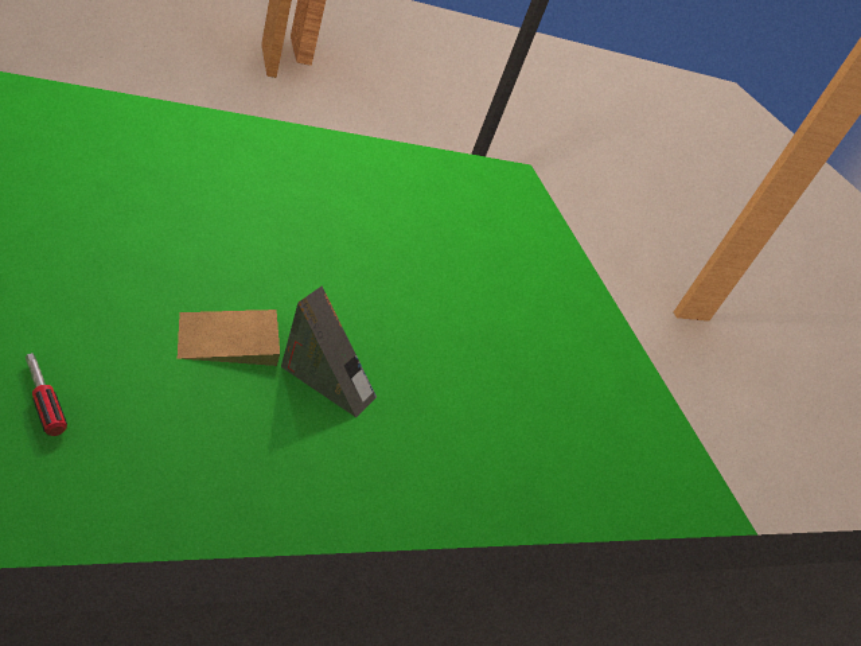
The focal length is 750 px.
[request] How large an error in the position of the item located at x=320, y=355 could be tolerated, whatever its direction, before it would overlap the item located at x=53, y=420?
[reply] 24.8 cm.
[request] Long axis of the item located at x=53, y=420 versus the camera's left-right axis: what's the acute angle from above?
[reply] 56°.
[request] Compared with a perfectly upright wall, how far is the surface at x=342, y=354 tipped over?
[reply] 47°.
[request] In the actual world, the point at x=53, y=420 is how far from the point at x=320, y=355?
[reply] 28.4 cm.
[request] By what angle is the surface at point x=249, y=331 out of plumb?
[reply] 80°.
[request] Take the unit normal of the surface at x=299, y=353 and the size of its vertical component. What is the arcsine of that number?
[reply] 0°.
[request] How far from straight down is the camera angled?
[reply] 52°.
